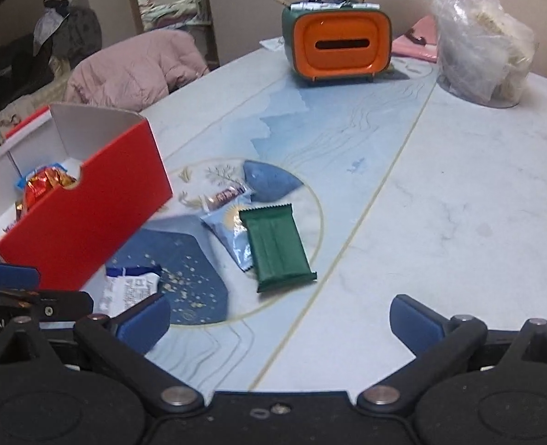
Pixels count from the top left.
From the viewpoint of this photo, the dark green wrapped bar at (x=277, y=246) is 31.4 centimeters away.
Point (x=166, y=210) lies at roughly 39.5 centimeters from the camera.
Depth-wise, point (x=335, y=275) exceeds point (x=208, y=349) by 4.1 centimeters.
The depth of point (x=165, y=58) is 106.0 centimeters.
The distance between the lens and point (x=429, y=303) is 27.1 centimeters.
Relative to the camera, point (x=314, y=205) sits at a depth of 37.4 centimeters.
The estimated distance from point (x=165, y=58) to the dark green wrapped bar at (x=277, y=246) is 102.6 centimeters.
Point (x=368, y=216) has a depth from the camera of 35.4 centimeters.
